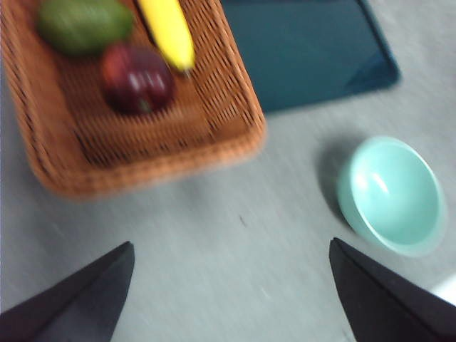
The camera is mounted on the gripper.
Tell me whether the green fruit near (84, 24) has to head closer to the camera or farther from the camera to reach the tray near (306, 50). farther
The bowl near (393, 196) is the target. Does the green fruit near (84, 24) need to go farther from the camera or closer to it to reach it? Answer with one word. farther
The green fruit near (84, 24) is fixed in place; which horizontal direction should the tray near (306, 50) be shifted to reach it? left
